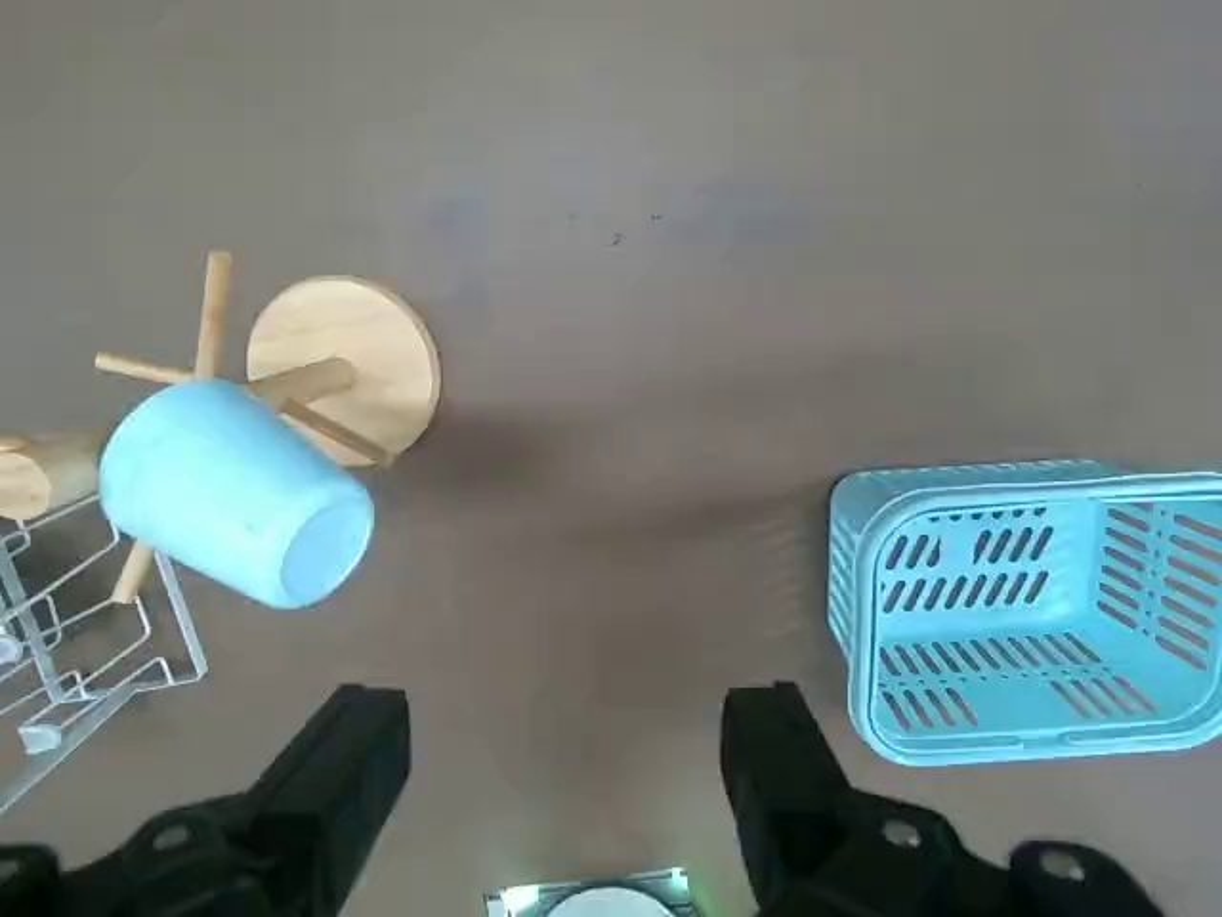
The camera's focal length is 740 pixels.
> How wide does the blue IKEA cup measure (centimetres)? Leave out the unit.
6.5
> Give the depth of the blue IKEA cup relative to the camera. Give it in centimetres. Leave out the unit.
27.3
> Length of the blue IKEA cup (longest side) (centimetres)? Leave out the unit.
10.2
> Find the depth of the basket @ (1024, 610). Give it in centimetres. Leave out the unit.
65.4
